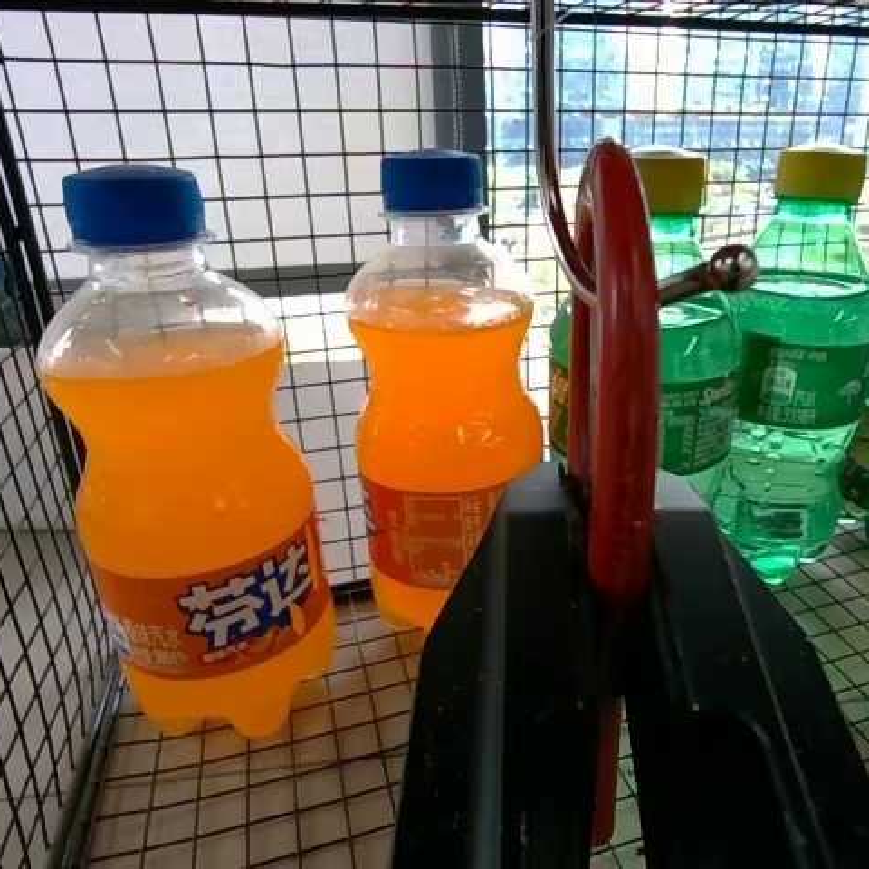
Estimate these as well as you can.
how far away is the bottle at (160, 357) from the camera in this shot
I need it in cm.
17.4 cm
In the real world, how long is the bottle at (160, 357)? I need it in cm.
16.1 cm
